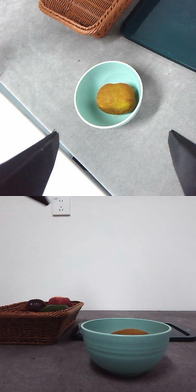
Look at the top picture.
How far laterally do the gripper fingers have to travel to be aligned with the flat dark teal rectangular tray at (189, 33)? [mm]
Best guess: 145 millimeters right.
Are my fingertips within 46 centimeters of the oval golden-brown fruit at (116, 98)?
Yes
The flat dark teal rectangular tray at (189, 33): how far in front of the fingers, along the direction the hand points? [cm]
Close to 29.1 centimeters.
